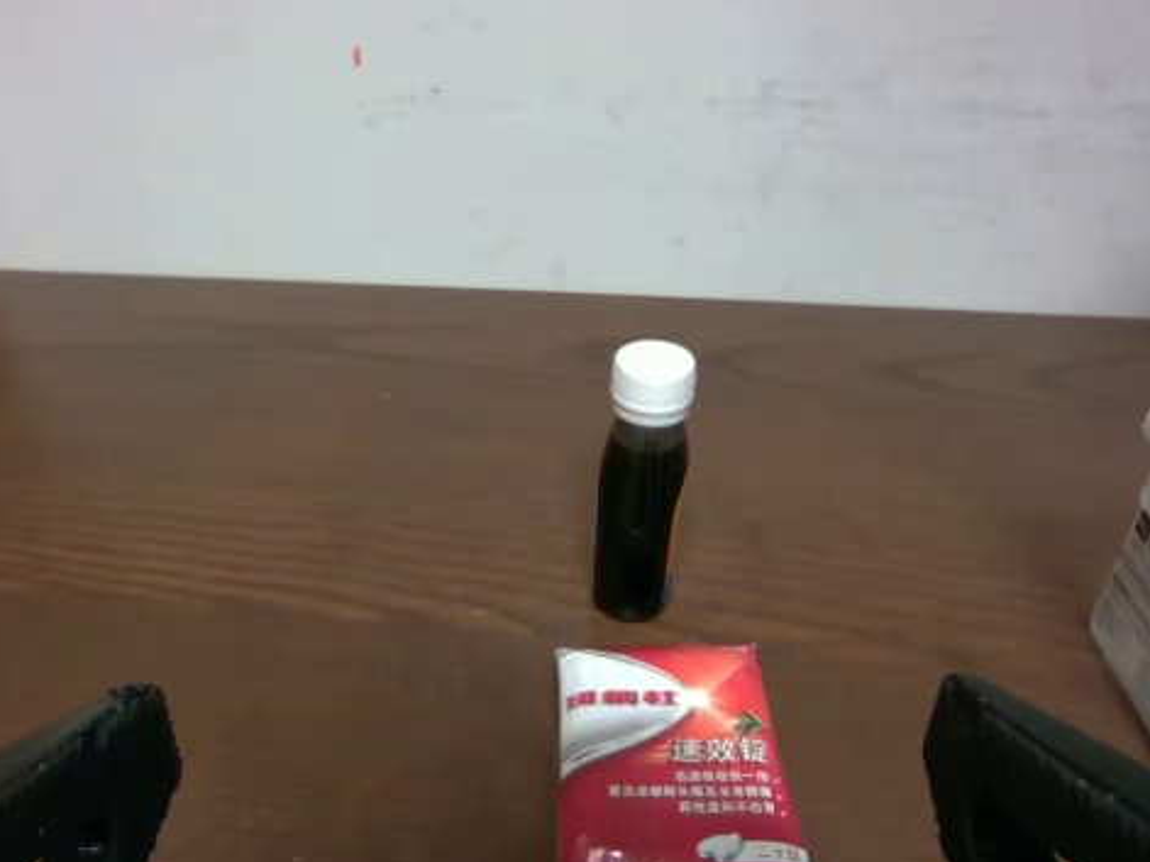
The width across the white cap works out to 3 cm.
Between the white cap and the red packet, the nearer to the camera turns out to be the red packet.
